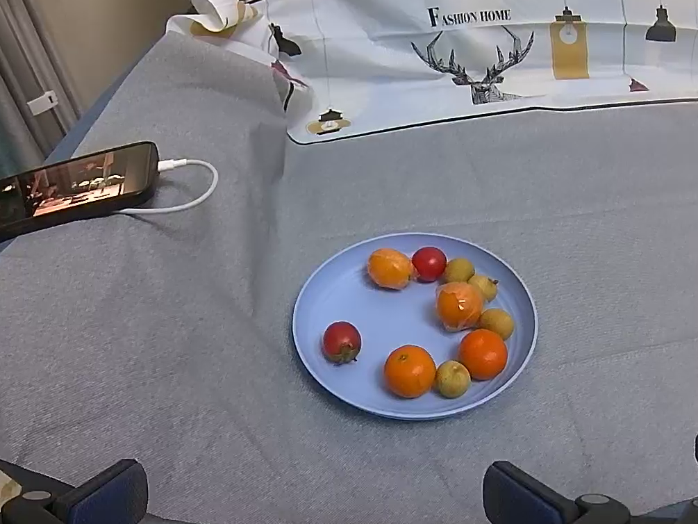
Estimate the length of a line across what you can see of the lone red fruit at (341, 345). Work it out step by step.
Real size ≈ 3.3 cm
Edges: (341, 321), (341, 363)
Size in the image = 363 − 321 = 42 px
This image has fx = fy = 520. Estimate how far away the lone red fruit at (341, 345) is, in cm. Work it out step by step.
Distance = focal length × real size ÷ size in the image = 520 × 3.3 ÷ 42 = 40.9 cm
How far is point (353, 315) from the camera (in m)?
0.440
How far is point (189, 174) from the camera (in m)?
0.377
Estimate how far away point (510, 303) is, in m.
0.417
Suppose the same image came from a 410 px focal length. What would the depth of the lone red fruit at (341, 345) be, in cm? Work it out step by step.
Distance = focal length × real size ÷ size in the image = 410 × 3.3 ÷ 42 = 32.2 cm
